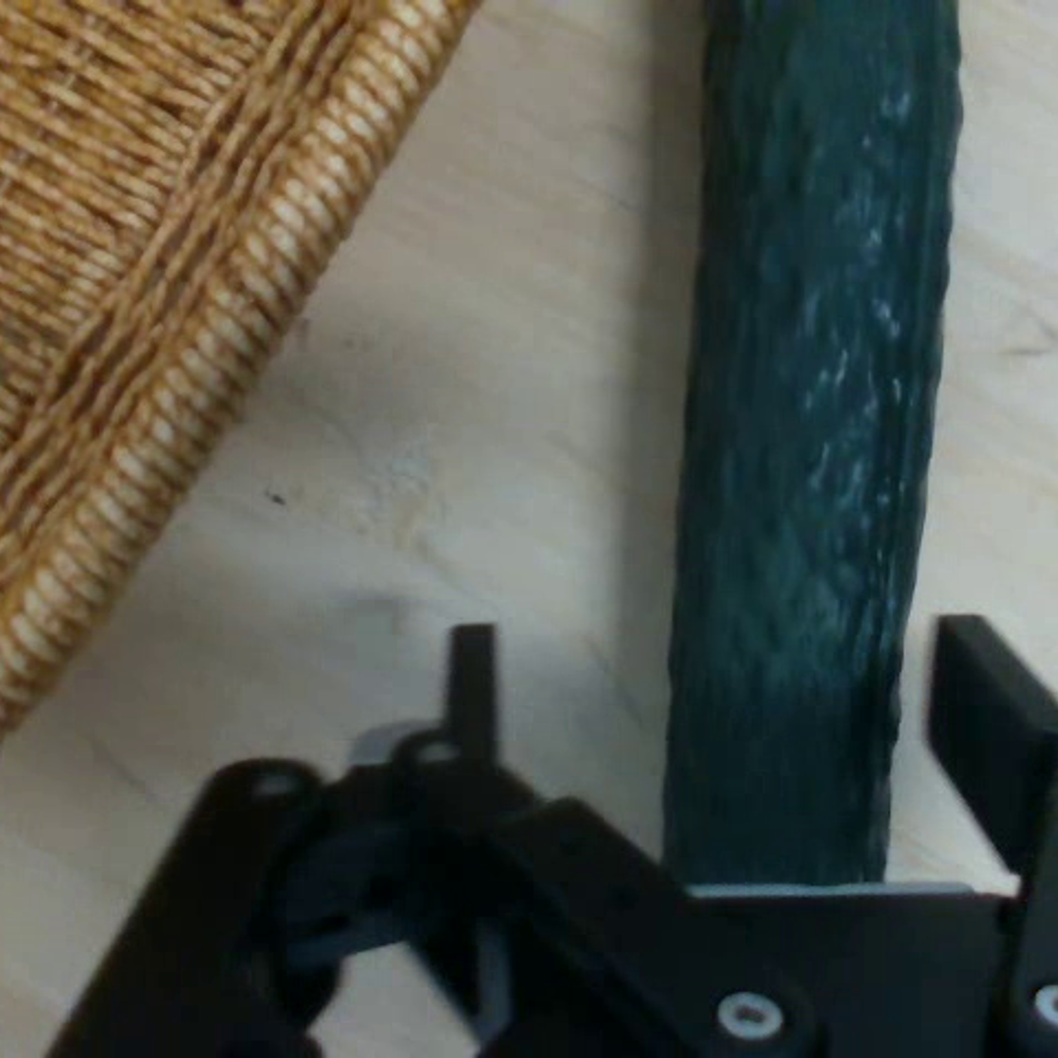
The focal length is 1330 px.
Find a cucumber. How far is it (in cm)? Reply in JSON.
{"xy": [834, 109], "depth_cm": 19.6}
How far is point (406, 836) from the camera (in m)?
0.138
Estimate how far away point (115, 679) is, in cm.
23.2
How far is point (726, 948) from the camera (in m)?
0.100
